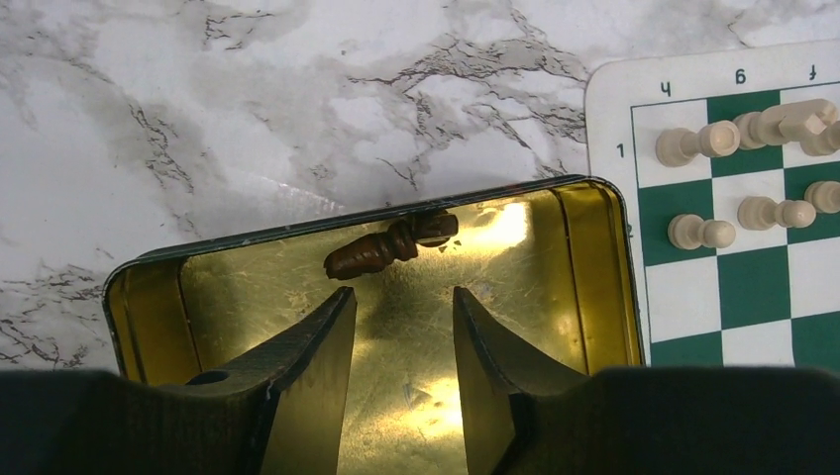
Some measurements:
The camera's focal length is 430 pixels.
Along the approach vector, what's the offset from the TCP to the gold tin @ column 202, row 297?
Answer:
1.8 cm
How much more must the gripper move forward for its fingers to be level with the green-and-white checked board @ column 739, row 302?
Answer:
2.8 cm
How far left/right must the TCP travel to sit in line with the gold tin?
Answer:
left 8.7 cm
